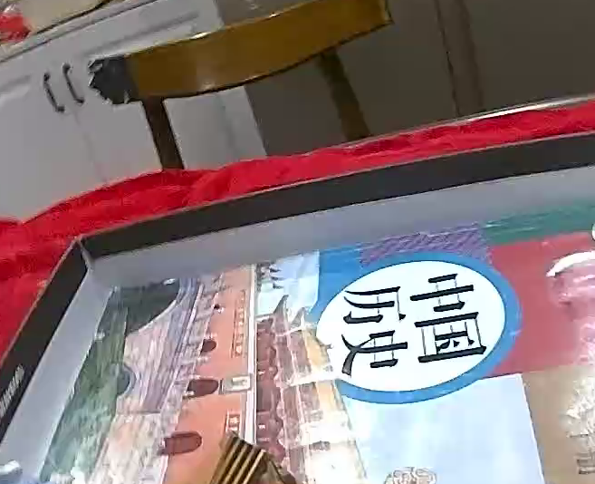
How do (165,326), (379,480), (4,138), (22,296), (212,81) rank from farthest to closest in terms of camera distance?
(4,138)
(212,81)
(22,296)
(165,326)
(379,480)

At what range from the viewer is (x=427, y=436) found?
20.7cm

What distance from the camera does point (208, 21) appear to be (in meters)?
1.58

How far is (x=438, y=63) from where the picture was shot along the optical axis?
127.7 centimetres

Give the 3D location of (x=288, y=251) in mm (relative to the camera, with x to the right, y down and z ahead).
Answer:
(-4, 4, 313)

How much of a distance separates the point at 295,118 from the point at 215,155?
0.46m

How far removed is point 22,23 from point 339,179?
66.36 inches

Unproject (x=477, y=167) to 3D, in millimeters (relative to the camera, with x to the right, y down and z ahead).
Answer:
(79, -35, 291)

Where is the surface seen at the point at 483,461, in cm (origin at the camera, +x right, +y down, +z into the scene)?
(5.7, 6.5, 19.2)

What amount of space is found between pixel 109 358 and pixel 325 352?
10.0 cm

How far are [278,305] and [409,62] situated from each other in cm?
108.5

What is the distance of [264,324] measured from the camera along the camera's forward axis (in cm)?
27.7

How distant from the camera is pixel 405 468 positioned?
0.20 meters

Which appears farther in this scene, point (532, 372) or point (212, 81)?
point (212, 81)

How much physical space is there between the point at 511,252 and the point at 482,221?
26 millimetres

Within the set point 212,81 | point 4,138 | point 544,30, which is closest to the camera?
point 212,81

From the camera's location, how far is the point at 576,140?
0.28 meters

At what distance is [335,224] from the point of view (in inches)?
12.09

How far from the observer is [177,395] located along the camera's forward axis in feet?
0.84

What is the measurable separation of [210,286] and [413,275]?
0.10 meters

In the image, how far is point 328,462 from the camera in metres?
0.21

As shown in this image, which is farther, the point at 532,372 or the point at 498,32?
the point at 498,32

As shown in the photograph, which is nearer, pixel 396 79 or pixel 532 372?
pixel 532 372
